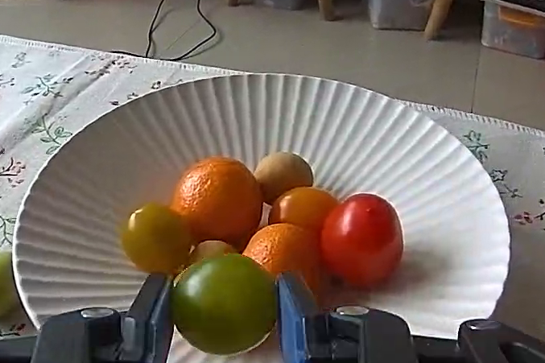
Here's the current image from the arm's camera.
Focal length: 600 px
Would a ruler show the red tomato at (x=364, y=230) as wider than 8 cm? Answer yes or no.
no
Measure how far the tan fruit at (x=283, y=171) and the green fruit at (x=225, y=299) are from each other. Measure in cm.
15.4 cm
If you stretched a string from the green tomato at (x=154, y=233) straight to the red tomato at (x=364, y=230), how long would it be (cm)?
8.4 cm
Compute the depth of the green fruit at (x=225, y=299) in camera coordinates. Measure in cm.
12.7 cm
